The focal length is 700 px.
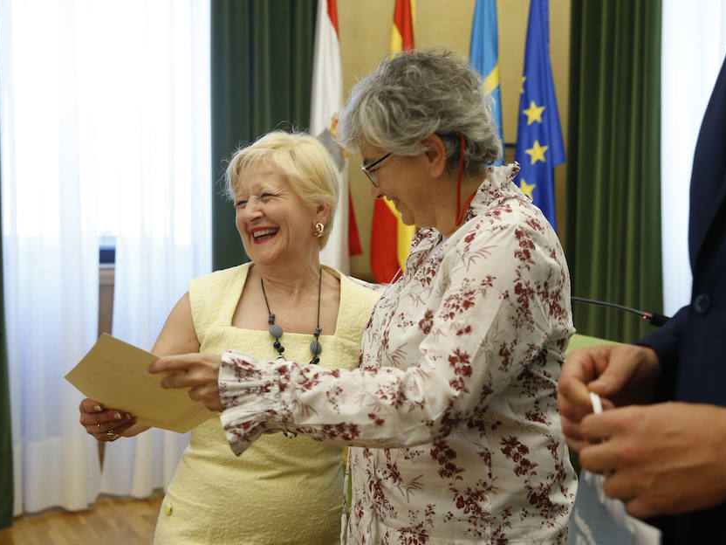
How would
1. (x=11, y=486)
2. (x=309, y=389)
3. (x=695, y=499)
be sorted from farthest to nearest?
(x=11, y=486) → (x=309, y=389) → (x=695, y=499)

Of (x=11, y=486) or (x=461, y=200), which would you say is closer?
(x=461, y=200)

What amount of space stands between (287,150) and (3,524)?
2843 mm

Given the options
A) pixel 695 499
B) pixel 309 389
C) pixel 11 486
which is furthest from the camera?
pixel 11 486

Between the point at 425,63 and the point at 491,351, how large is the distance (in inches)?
21.8

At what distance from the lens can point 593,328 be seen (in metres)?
4.02

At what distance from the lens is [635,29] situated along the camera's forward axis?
379cm

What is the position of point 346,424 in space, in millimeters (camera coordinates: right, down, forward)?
(-23, 220, 1005)

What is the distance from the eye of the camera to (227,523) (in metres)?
1.60

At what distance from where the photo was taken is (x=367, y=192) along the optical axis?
14.8 ft

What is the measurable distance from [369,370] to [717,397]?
1.66ft

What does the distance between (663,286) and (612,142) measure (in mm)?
859

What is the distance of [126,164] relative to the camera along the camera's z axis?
12.7 ft

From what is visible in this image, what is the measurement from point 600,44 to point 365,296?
2930mm

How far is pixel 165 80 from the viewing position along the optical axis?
3888 millimetres

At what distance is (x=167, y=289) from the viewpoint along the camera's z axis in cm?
397

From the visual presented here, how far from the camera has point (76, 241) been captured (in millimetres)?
3748

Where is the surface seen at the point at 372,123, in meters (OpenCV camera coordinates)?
(0.02, -0.27, 1.25)

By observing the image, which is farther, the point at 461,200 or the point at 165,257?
the point at 165,257

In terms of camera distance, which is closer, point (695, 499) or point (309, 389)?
point (695, 499)

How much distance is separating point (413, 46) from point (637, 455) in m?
3.95

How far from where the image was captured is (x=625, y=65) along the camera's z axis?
3.89 m

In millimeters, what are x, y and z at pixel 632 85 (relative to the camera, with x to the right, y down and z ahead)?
(1499, -1042, 3860)
